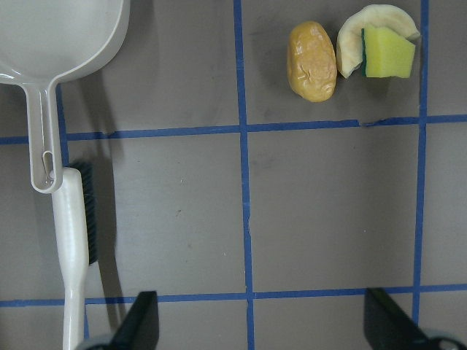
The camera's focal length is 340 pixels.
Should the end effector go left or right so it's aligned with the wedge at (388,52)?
right

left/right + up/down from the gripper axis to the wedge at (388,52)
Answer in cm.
16.3 centimeters right, 17.6 centimeters up

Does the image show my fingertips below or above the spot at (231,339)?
above

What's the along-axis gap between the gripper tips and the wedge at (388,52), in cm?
25.0 centimeters

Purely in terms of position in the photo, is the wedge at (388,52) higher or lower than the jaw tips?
higher

